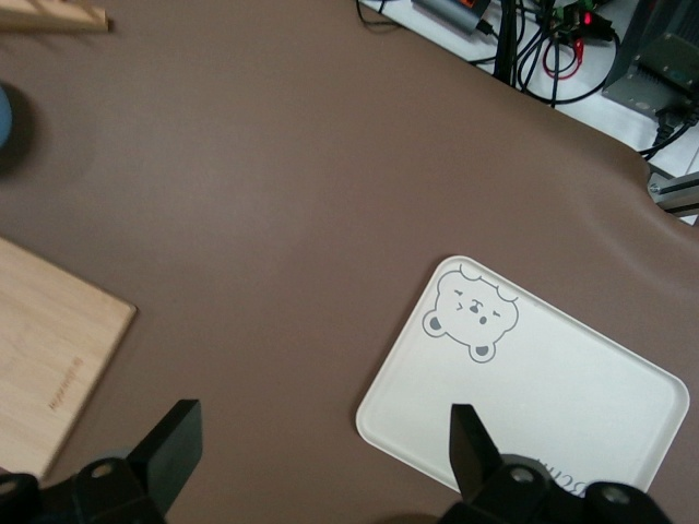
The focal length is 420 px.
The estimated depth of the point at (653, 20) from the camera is 52 centimetres.
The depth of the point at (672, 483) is 55 centimetres.
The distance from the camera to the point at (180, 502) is 52 centimetres.
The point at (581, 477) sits 54 centimetres from the camera.
